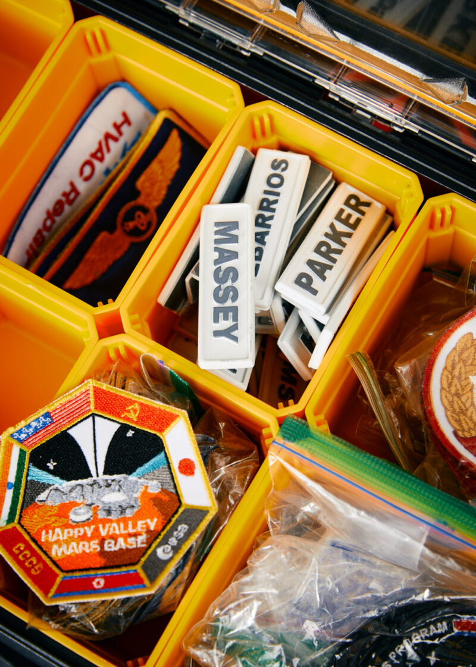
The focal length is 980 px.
Not the pixel distance, the real one: how far is the spot at pixel (x=461, y=374) from the embroidered patch near (x=129, y=212), in centimeters? -> The real-world distance between the spot at pixel (x=461, y=374) and the embroidered patch near (x=129, y=212) is approximately 17.5 centimeters.
Now find how far the spot at pixel (x=65, y=29) is from the spot at pixel (x=391, y=386). Answer in centimeters. -> Measured in 3D, the distance from the spot at pixel (x=391, y=386) to the spot at pixel (x=65, y=29) is 22.0 centimeters.
Tell me the depth offset from the spot at pixel (x=461, y=374) to the spot at pixel (x=65, y=29). Answer in centimeters. -> In this image, the spot at pixel (x=65, y=29) is behind the spot at pixel (x=461, y=374) by roughly 7.3 centimeters.
What's the z-distance of the embroidered patch near (x=129, y=212) from the camera, in centimeters? -> In this image, the depth of the embroidered patch near (x=129, y=212) is roughly 45.7 centimeters.
distance from camera to the spot at pixel (x=391, y=386), in centimeters? -> From the lens, the spot at pixel (x=391, y=386) is about 41.8 centimeters away.
depth from camera for the spot at pixel (x=30, y=151)
Answer in centimeters. -> The spot at pixel (x=30, y=151) sits 45.7 centimeters from the camera.
